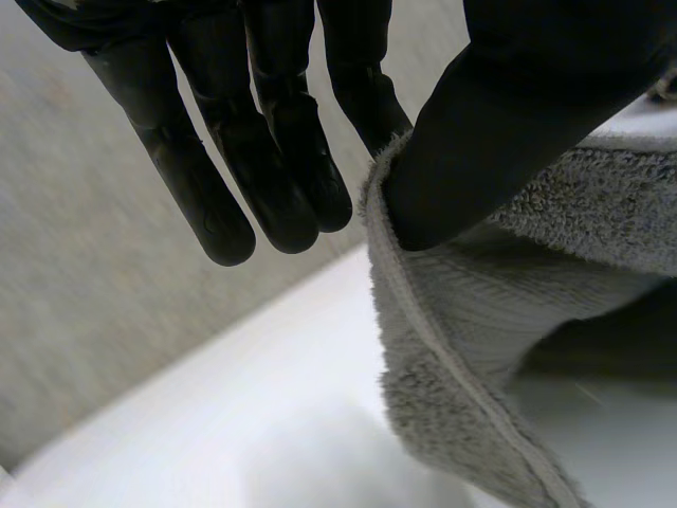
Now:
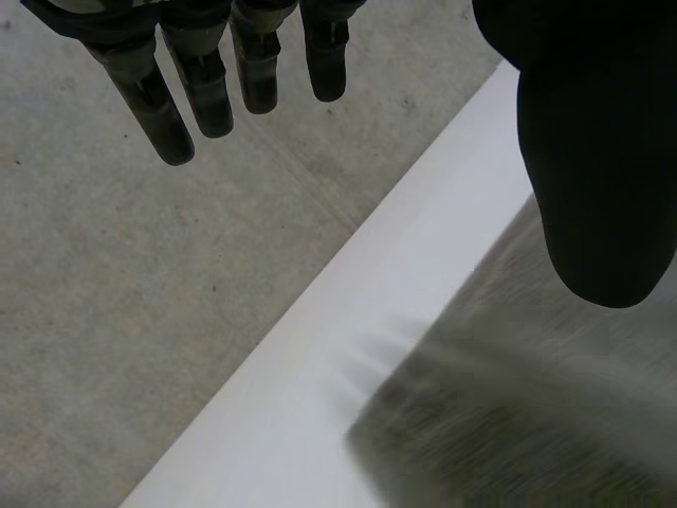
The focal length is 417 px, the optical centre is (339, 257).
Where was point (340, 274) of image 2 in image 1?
[316, 292]
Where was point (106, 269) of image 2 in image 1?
[118, 227]
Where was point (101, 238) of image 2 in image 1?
[122, 200]
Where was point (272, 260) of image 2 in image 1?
[261, 263]
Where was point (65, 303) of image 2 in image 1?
[73, 245]
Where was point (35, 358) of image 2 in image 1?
[31, 285]
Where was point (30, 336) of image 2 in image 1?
[33, 264]
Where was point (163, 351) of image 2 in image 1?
[143, 313]
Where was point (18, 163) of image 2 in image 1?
[74, 116]
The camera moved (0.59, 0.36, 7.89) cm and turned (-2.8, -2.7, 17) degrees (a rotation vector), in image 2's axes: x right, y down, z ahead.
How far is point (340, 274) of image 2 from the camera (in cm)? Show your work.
Same point in image 1: (316, 292)
Lens distortion: small
Without the rotation = (316, 292) rotated by (2.8, 2.7, -17) degrees = (344, 274)
Parallax in x = 344 - 340 = 4 px, too small to triangulate
Depth ≈ 54.5 cm
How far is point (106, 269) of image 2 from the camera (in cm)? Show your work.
Same point in image 1: (118, 227)
Lens distortion: small
Without the rotation = (118, 227) rotated by (2.8, 2.7, -17) degrees = (140, 269)
Parallax in x = 140 - 106 = 34 px
Pixels from centre = 140 - 339 = -199 px
Depth = (focal length * move right - pixels from centre * move ahead) / parallax = (417 * 0.59 - (-199) * 7.89) / 34 = (246.03 - (-1570.11)) / 34 = 1816.14 / 34 = 53.4 cm
